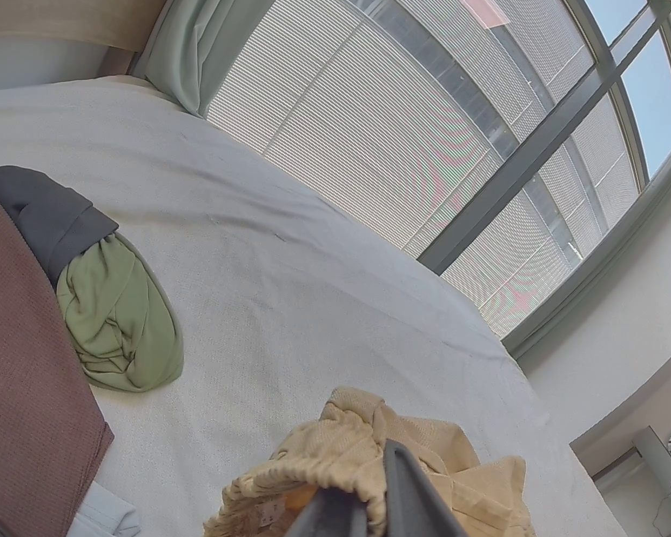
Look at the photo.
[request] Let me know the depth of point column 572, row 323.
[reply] 1.54 m.
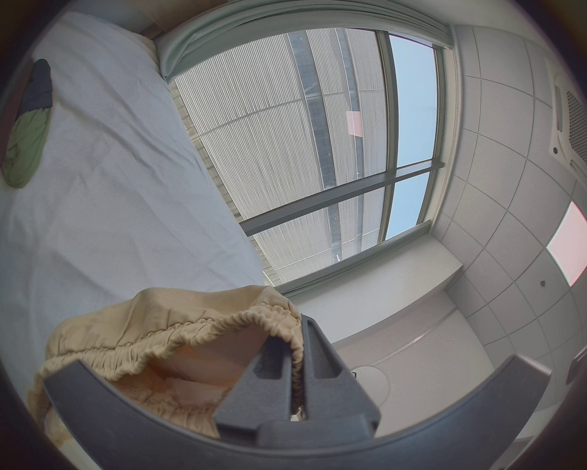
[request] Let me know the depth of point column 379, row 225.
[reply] 1.98 m.
